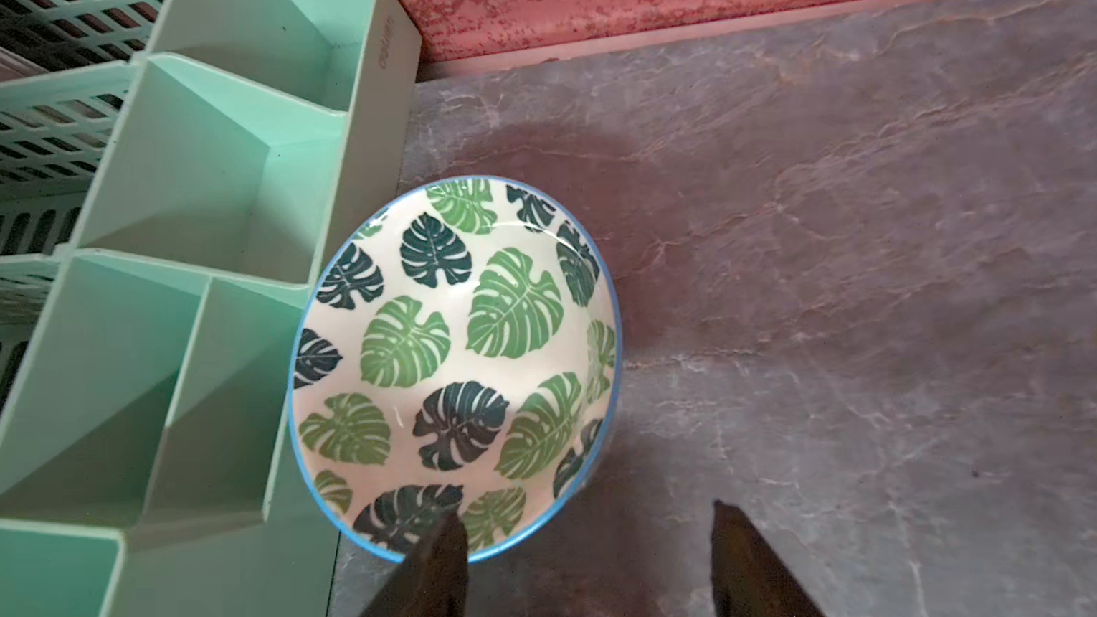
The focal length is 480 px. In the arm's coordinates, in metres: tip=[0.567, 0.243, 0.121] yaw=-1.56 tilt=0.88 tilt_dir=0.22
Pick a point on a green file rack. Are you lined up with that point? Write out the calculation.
Green file rack: at (199, 213)
Where the gripper would land if it went straight down: (646, 507)
Error right in the picture ~ -0.186 m
Error up in the picture ~ 0.110 m
Picture right, in the arm's axes = (cos(yaw), sin(yaw)) = (cos(-1.56), sin(-1.56)) = (0.011, -1.000)
Picture up, in the arm's axes = (-sin(yaw), cos(yaw)) = (1.000, 0.011)
Move = error right * picture right + error up * picture up = -0.186 * (0.011, -1.000) + 0.110 * (1.000, 0.011) = (0.108, 0.187) m
New position = tip + move = (0.567, 0.243) + (0.108, 0.187) = (0.675, 0.430) m
Length of the move = sqrt(0.108**2 + 0.187**2) = 0.216 m
Lined up (within 0.02 m)? 0.216 >= 0.02, so no
